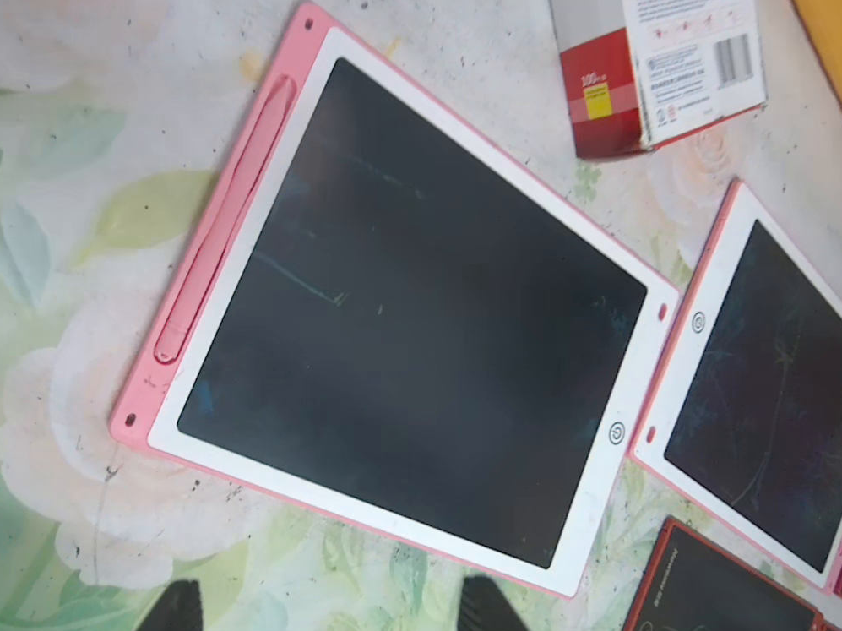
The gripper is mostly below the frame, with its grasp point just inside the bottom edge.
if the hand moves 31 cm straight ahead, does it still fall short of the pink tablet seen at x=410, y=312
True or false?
false
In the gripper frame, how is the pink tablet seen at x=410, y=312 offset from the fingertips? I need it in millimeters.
36 mm to the right, 45 mm down, 182 mm forward
